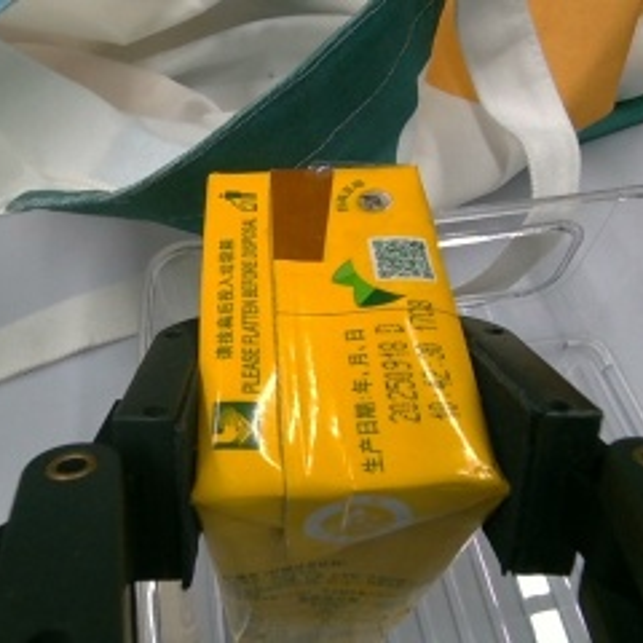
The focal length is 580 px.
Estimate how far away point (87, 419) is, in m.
0.205
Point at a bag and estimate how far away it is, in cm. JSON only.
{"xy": [389, 73], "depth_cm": 17.1}
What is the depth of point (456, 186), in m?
0.231
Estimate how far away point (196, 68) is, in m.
0.299
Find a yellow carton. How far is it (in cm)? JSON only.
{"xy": [352, 486], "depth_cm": 7.2}
